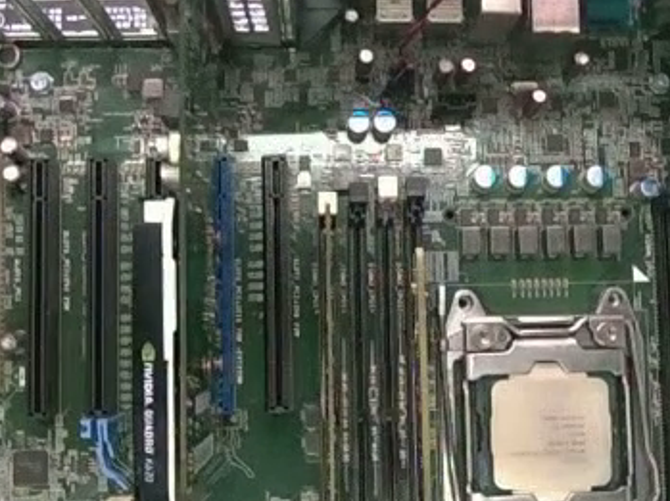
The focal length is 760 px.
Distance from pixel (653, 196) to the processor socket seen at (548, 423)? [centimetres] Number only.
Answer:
9
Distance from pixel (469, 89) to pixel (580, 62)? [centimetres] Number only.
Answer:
4
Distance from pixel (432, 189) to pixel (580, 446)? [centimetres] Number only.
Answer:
11
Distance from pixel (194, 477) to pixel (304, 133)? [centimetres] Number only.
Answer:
13
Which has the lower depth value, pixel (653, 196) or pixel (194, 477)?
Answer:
pixel (194, 477)
